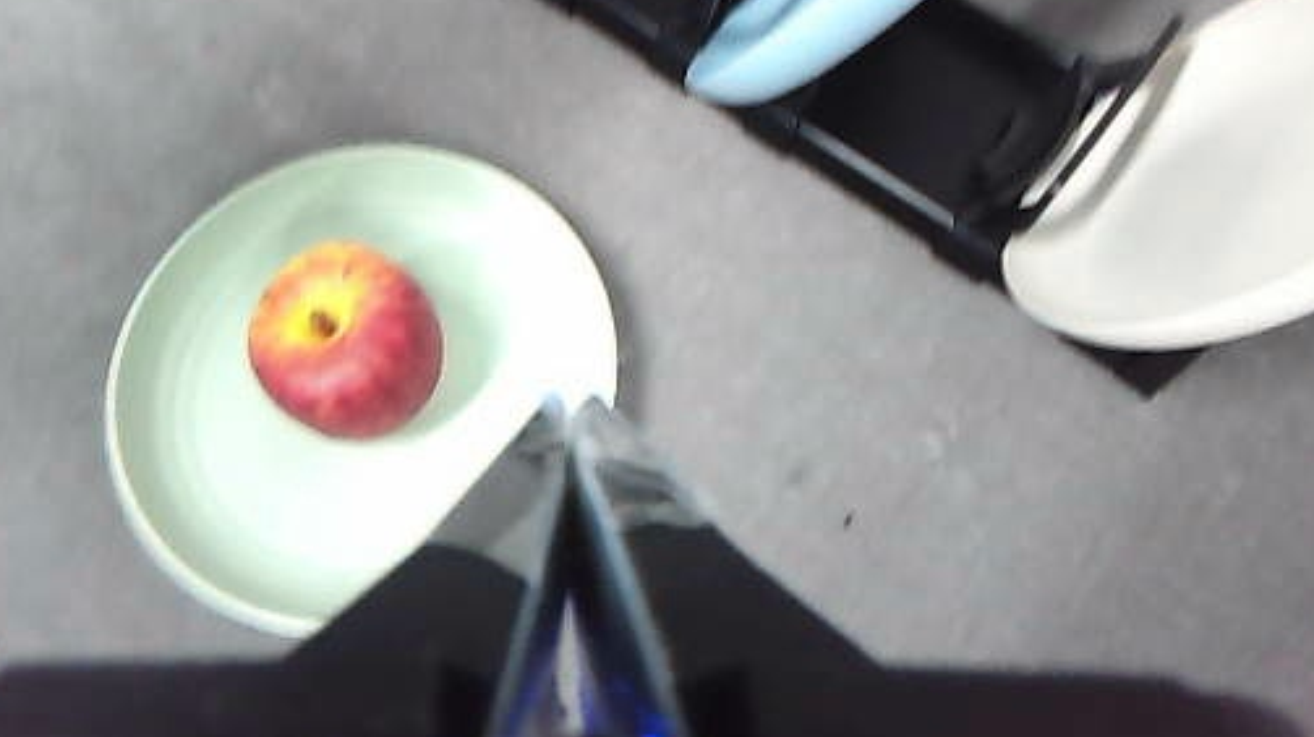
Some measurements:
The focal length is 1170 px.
### Suppose the apple gets bumped rightward in the photo. Does that move it toward the centre?
Yes

### To blur out the apple for privacy, which half of the image can stay sharp, right or left?
Right

